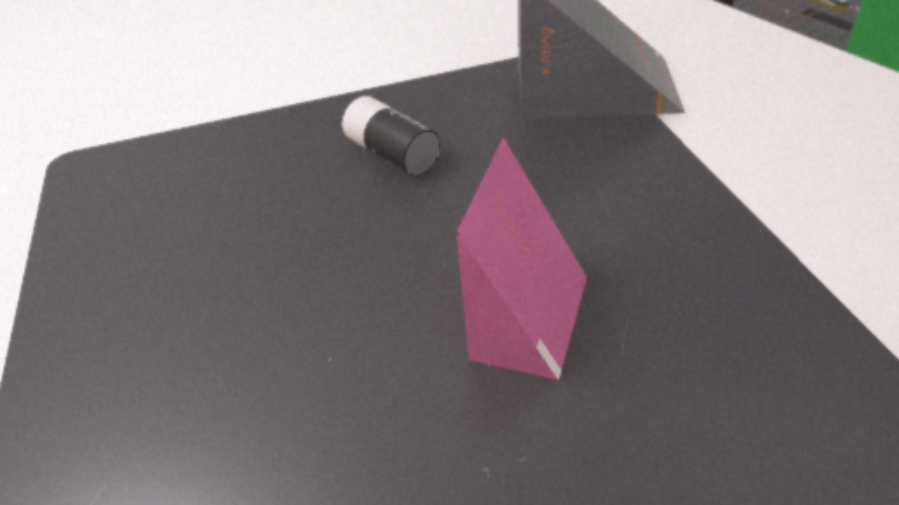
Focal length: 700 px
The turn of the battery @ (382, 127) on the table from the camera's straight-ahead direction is 40 degrees.
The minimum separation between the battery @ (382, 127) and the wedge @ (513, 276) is 0.077 m.
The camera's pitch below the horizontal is 44 degrees.
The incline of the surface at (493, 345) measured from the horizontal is 90 degrees.
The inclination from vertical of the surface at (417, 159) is 0 degrees.
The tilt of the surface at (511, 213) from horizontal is 62 degrees.
